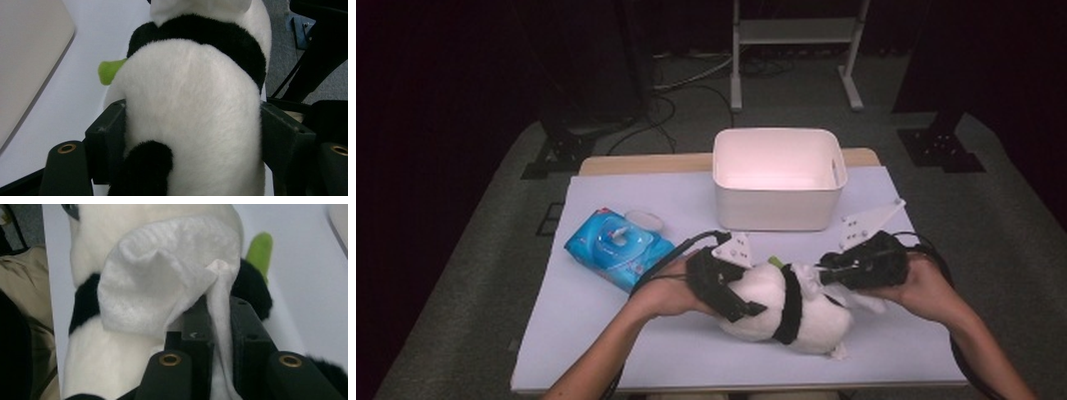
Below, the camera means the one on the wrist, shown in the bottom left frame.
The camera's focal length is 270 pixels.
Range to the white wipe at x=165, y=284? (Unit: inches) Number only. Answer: 3.8
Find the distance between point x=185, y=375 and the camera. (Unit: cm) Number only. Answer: 6.4
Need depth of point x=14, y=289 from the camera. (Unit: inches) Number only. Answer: 14.8
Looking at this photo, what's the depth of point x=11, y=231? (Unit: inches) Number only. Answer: 45.1
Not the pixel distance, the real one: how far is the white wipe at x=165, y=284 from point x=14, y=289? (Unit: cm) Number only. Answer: 35.4
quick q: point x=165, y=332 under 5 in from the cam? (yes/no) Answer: yes
